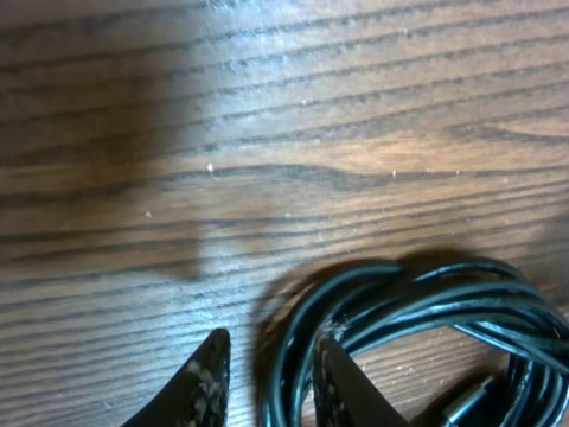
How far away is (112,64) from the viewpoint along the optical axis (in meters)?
0.082

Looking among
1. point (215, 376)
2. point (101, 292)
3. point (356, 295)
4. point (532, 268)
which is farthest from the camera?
point (532, 268)

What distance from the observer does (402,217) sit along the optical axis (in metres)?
0.123

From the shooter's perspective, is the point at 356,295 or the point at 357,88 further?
the point at 356,295

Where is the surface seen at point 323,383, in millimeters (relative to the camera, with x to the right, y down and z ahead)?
(8, 35, 79)

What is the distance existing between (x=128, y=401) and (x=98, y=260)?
0.050 metres

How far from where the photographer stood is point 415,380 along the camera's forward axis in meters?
0.159

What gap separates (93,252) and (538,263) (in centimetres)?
16.2

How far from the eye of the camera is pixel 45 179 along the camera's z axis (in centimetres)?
8.6

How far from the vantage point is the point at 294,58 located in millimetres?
94

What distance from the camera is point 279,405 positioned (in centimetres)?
12.7

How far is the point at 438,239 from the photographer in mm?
132

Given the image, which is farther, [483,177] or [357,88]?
[483,177]

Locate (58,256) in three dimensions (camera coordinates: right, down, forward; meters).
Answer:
(-0.056, 0.011, 0.093)

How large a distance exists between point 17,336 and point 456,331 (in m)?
0.151

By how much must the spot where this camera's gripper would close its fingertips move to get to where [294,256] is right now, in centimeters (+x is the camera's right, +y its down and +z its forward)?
(0.6, -2.1, 2.0)

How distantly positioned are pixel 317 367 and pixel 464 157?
80mm

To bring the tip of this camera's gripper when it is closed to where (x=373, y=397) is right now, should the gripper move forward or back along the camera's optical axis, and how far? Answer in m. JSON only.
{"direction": "back", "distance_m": 0.033}

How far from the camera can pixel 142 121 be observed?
0.088 m

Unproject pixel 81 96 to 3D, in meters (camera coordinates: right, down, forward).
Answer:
(-0.044, -0.025, 0.082)

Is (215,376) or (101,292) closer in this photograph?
(215,376)

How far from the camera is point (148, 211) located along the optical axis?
96 mm

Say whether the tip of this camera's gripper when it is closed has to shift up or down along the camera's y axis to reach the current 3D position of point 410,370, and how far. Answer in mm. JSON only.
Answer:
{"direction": "down", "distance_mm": 29}

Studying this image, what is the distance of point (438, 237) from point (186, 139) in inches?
3.52

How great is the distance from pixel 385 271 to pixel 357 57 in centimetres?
6.7

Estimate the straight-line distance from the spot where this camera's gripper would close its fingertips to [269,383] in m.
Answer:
0.037

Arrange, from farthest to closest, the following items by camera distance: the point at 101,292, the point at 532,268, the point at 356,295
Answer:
1. the point at 532,268
2. the point at 356,295
3. the point at 101,292
